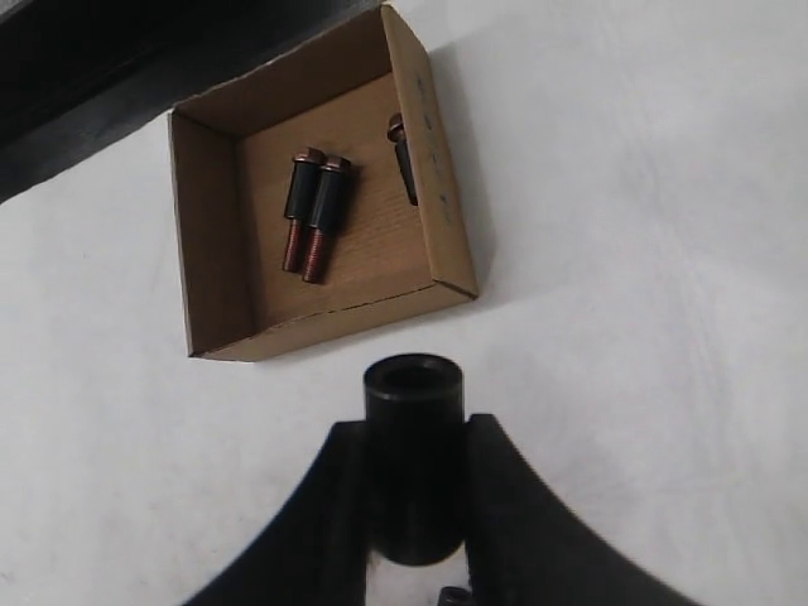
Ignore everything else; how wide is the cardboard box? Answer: 6.1 inches
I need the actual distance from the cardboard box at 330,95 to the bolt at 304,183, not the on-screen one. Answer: 2.3 inches
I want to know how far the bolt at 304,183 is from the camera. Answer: 13.6 inches
